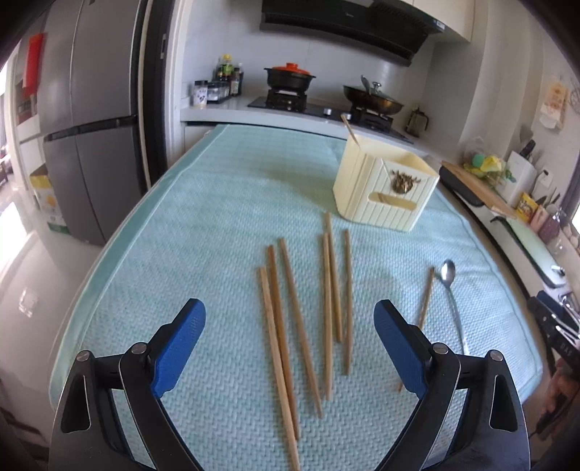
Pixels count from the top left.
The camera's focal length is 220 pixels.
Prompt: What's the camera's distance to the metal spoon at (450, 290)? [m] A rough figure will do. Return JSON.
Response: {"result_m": 0.29}

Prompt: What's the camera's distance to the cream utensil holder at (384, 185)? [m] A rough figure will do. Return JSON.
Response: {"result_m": 0.33}

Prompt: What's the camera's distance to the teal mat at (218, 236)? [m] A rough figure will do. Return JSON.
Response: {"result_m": 0.30}

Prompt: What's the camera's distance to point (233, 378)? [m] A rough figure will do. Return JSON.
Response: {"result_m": 0.17}

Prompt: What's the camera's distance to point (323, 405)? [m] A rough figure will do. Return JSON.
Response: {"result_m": 0.16}

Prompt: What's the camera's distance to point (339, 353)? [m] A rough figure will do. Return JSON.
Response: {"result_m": 0.20}

